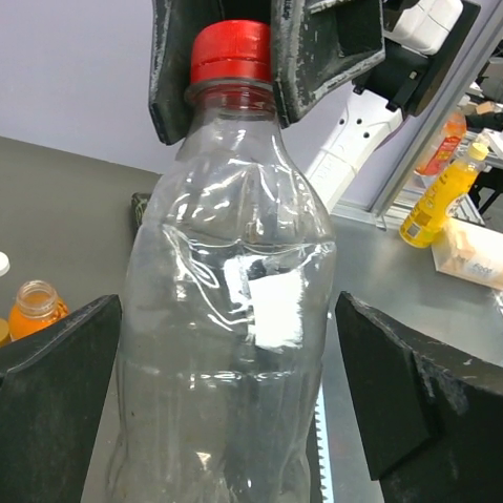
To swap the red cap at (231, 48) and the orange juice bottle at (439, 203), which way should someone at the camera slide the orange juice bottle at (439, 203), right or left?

left

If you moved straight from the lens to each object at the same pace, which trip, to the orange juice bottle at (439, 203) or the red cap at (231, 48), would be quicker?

the red cap

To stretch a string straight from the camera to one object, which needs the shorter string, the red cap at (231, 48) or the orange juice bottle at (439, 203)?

the red cap

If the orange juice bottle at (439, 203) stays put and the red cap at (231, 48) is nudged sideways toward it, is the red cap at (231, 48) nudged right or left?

right

